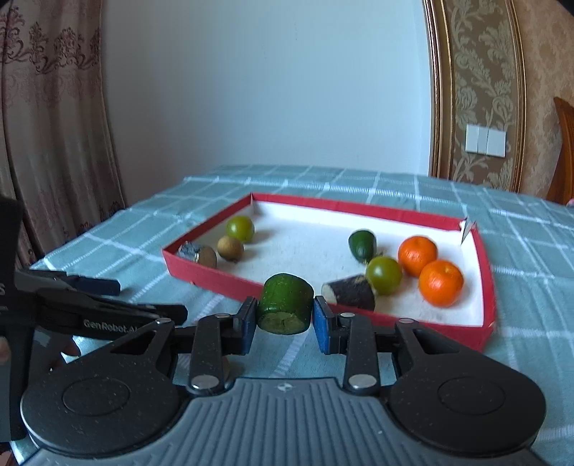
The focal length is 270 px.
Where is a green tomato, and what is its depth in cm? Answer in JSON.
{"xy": [240, 227], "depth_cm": 32.4}
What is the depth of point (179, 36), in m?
0.737
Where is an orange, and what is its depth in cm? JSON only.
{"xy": [441, 280], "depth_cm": 20.1}
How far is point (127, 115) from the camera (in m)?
0.900
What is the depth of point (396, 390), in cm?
5.0
